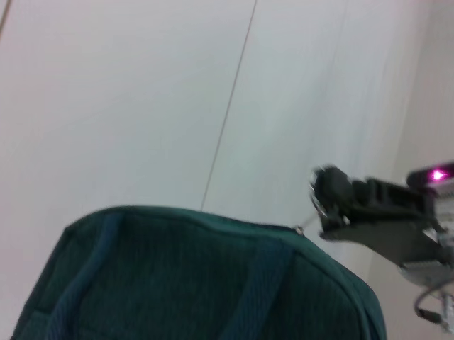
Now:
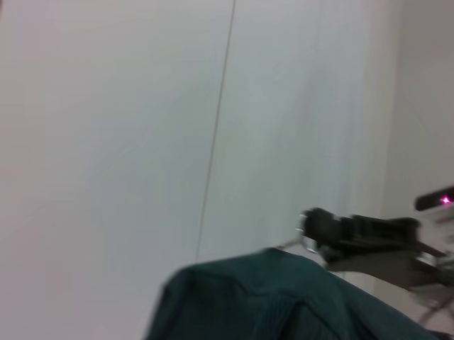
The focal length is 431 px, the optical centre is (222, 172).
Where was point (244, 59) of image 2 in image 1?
[266, 36]
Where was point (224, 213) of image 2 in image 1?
[229, 189]
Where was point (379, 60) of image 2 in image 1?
[401, 55]
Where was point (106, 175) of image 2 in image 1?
[117, 135]
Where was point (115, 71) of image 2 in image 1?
[137, 31]
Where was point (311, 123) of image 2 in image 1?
[326, 111]
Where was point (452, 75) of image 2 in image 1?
out of view
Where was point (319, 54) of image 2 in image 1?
[342, 41]
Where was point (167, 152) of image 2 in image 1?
[179, 120]
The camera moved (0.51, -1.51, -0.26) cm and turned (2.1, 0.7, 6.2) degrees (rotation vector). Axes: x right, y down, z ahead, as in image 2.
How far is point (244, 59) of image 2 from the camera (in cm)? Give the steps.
In image 1: (266, 36)
Lens distortion: small
Corrected for the turn = (266, 36) rotated by (-2.1, -0.7, -6.2) degrees = (246, 50)
Parallax in y = 50 - 59 = -9 px, too small to triangulate
Estimated depth ≈ 76.3 cm
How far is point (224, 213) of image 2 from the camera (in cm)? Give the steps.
In image 1: (229, 189)
Lens distortion: small
Corrected for the turn = (229, 189) rotated by (-2.1, -0.7, -6.2) degrees = (226, 204)
Parallax in y = 204 - 213 = -9 px, too small to triangulate
Estimated depth ≈ 74.7 cm
